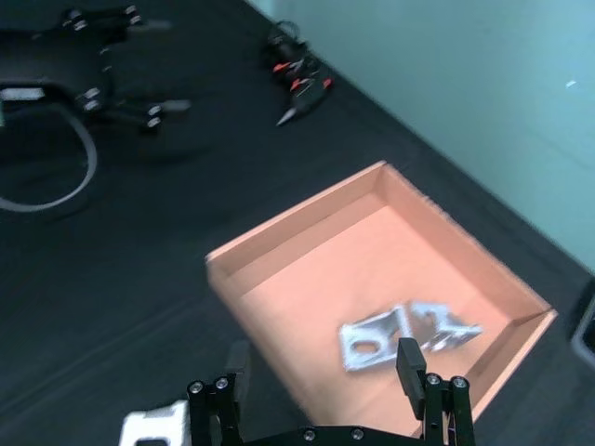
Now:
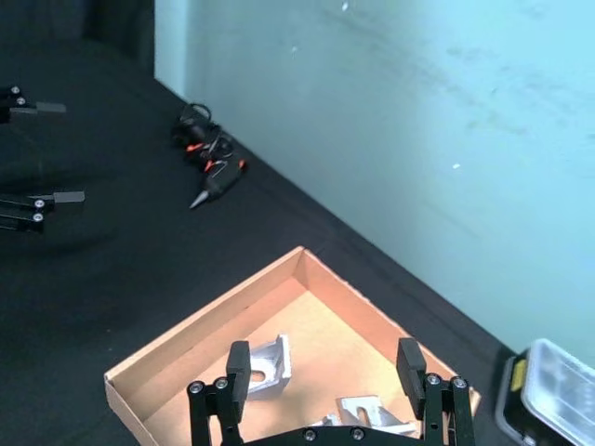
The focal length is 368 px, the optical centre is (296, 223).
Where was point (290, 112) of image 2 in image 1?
[381, 31]
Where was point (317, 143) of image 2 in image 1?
[408, 64]
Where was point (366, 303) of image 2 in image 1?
[445, 218]
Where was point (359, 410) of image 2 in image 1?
[428, 313]
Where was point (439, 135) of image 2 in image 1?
[555, 46]
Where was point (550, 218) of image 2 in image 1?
out of view
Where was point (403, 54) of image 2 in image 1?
out of view
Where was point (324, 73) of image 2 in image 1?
out of view
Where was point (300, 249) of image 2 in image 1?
[381, 164]
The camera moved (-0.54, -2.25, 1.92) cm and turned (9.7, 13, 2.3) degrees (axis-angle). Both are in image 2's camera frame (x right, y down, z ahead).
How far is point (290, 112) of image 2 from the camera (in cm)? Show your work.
Match in image 1: (381, 31)
Lens distortion: small
Corrected for the turn = (381, 31) rotated by (-9.7, -13, -2.3) degrees = (287, 107)
Parallax in y = 107 - 112 = -5 px, too small to triangulate
Estimated depth ≈ 82.5 cm
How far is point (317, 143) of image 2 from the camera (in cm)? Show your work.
Match in image 1: (408, 64)
Lens distortion: small
Corrected for the turn = (408, 64) rotated by (-9.7, -13, -2.3) degrees = (313, 136)
Parallax in y = 136 - 143 = -7 px, too small to triangulate
Estimated depth ≈ 80.7 cm
